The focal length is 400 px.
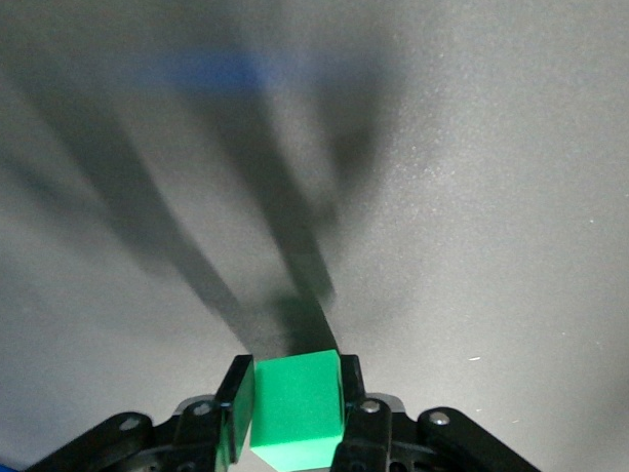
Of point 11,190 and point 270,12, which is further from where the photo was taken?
point 11,190

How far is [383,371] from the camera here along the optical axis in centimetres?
20.7

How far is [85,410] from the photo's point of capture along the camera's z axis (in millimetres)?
224

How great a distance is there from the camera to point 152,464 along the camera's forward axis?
0.105 meters

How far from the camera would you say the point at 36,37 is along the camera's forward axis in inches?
3.75

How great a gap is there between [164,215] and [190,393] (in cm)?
12.5

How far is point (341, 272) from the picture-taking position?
6.06 inches

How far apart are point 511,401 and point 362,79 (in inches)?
8.82

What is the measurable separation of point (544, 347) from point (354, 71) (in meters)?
0.173

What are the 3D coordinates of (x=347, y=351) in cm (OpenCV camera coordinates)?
(1.6, 5.6, 19.1)

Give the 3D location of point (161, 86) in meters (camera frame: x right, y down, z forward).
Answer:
(-0.039, -0.038, 0.104)

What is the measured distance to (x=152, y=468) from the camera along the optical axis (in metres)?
0.105

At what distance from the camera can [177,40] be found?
0.316ft

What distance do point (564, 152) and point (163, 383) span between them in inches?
8.10

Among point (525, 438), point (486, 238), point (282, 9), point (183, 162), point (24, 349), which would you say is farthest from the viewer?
point (525, 438)

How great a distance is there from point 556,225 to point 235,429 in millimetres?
132

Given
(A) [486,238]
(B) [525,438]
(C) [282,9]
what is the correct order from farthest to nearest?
(B) [525,438] → (A) [486,238] → (C) [282,9]

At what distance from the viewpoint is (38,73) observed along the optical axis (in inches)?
3.96

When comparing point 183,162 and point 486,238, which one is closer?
point 183,162

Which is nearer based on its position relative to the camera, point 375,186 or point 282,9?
point 282,9

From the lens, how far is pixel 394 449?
103mm

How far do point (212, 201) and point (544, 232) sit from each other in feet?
0.388

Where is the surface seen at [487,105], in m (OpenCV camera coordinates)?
(0.048, -0.036, 0.110)
